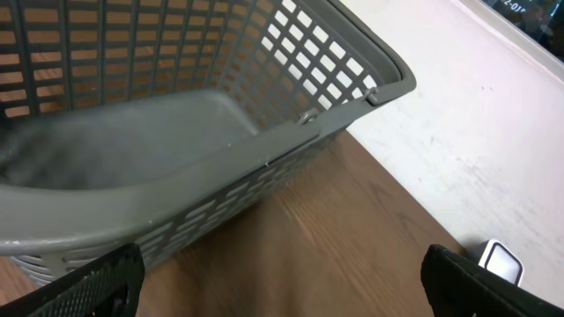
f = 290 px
Calculate the end-effector-frame translation, excluding approach, that aligns the gripper with the grey basket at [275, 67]. Answer in a sentence.
For a straight-on approach to the grey basket, shift the end effector 15 mm left and 1 mm up.

fingertips to the grey basket, forward component along the tool axis only? Answer in a sentence.
In the gripper's forward direction, the gap from the tips to the grey basket measures 411 mm.

